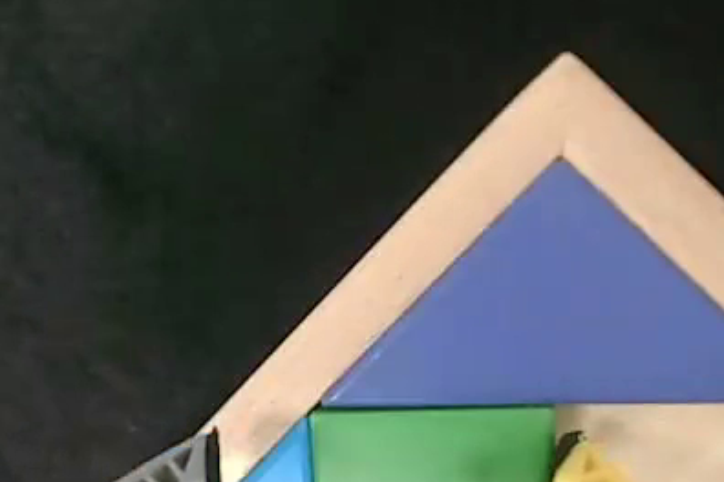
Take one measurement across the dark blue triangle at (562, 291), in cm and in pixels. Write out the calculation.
Actual size ≈ 3.5 cm
Opposite edges: (560, 161), (564, 402)
Size in pixels = √((564 − 560)² + (402 − 161)²) = 241 px
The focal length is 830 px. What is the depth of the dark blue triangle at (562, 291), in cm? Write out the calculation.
Distance from the camera = focal length × actual size / size in pixels = 830 × 3.5 / 241 = 12.1 cm
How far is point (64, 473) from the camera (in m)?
0.140
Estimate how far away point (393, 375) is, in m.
0.125
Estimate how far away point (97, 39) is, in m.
0.124
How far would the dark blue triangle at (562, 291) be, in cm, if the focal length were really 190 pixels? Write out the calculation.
Distance from the camera = focal length × actual size / size in pixels = 190 × 3.5 / 241 = 2.8 cm
